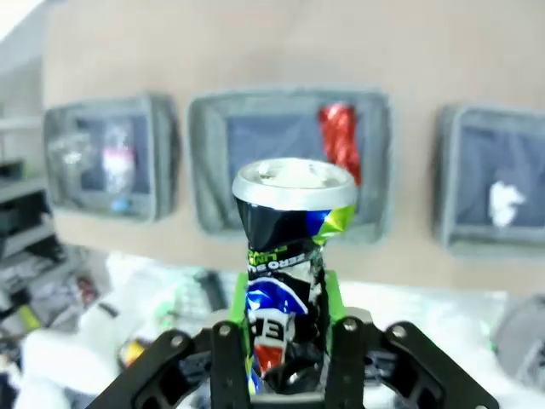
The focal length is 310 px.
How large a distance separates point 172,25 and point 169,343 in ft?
1.780

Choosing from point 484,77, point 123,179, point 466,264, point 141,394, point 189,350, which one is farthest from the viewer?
point 123,179

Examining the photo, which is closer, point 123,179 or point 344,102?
point 344,102

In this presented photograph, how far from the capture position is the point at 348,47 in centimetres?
41.8

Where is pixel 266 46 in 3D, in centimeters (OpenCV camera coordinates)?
(-0.7, -26.0, 44.5)

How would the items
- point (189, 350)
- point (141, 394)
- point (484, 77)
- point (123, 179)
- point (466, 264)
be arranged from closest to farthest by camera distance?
point (141, 394) < point (189, 350) < point (484, 77) < point (466, 264) < point (123, 179)

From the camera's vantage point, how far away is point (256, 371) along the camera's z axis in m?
0.123

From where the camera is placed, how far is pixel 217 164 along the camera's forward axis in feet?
1.632

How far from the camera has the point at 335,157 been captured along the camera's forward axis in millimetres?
425

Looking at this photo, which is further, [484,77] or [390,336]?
[484,77]

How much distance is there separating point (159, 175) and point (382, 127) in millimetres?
353

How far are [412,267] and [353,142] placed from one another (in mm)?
237

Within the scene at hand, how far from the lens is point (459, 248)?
1.302 ft

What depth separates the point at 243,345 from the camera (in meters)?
0.103

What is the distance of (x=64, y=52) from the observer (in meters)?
0.528

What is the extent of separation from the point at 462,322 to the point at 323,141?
20.07 inches

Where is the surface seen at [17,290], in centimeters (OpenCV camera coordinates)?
(-139.1, 42.9, 126.8)

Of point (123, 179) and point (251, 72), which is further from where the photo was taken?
point (123, 179)

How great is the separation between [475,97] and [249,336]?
0.484 meters

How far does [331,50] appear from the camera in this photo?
42.5 cm

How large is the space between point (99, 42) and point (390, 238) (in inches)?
26.42

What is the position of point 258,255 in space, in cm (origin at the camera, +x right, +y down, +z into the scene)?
(-0.5, 1.7, 11.9)

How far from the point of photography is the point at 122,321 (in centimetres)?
62.8
